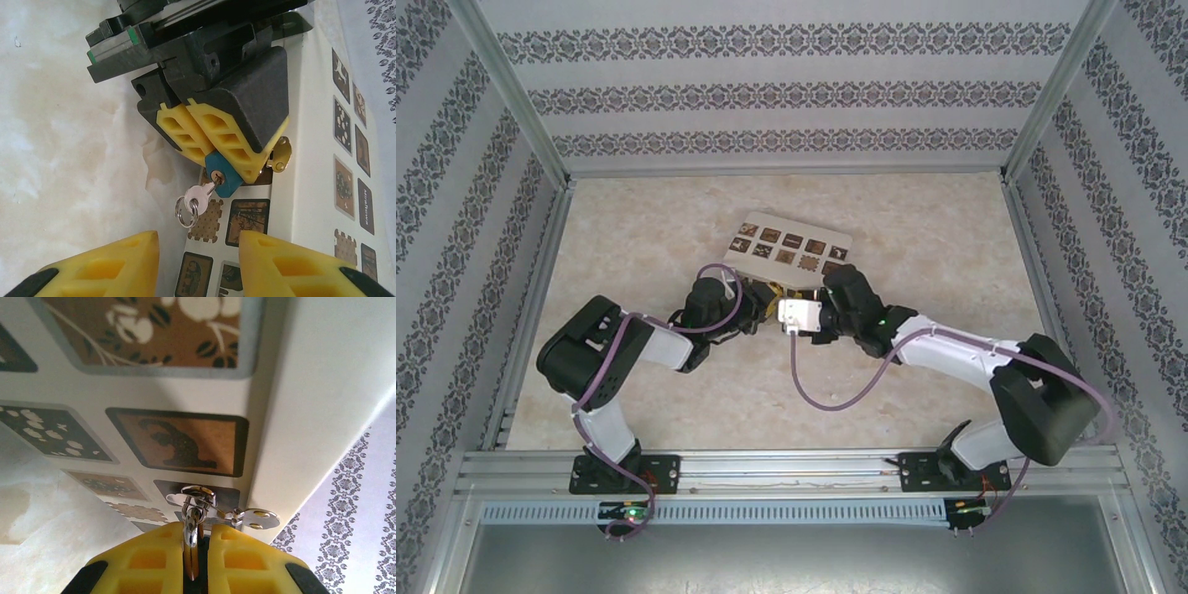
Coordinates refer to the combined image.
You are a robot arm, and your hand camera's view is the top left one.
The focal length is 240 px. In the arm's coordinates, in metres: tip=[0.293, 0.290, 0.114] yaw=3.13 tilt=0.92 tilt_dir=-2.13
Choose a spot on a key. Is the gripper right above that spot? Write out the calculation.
Key: pixel (202, 194)
Where the gripper would land: (118, 235)
Error right in the image ≈ 0.019 m
Error up in the image ≈ 0.022 m
Image right, in the arm's axes = (cos(yaw), sin(yaw)) = (cos(3.13), sin(3.13)) = (-1.000, 0.012)
Image up, in the arm's axes = (-sin(yaw), cos(yaw)) = (-0.012, -1.000)
Move = error right × image right + error up × image up = 0.019 × (-1.000, 0.012) + 0.022 × (-0.012, -1.000) = (-0.019, -0.022) m
New position = tip + move = (0.293, 0.290) + (-0.019, -0.022) = (0.274, 0.268) m
Length of the move = √((-0.019)² + (-0.022)²) = 0.029 m
Lined up (within 0.02 m)? 0.029 ≥ 0.02, so no
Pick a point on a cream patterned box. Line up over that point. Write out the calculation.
Cream patterned box: pixel (309, 111)
Where the gripper would land: (118, 235)
Error right in the image ≈ 0.080 m
Error up in the image ≈ 0.075 m
Image right, in the arm's axes = (cos(yaw), sin(yaw)) = (cos(3.13), sin(3.13)) = (-1.000, 0.012)
Image up, in the arm's axes = (-sin(yaw), cos(yaw)) = (-0.012, -1.000)
Move = error right × image right + error up × image up = 0.080 × (-1.000, 0.012) + 0.075 × (-0.012, -1.000) = (-0.081, -0.074) m
New position = tip + move = (0.293, 0.290) + (-0.081, -0.074) = (0.212, 0.216) m
Length of the move = √((-0.081)² + (-0.074)²) = 0.110 m
Lined up before moving (within 0.02 m)? 0.110 ≥ 0.02, so no
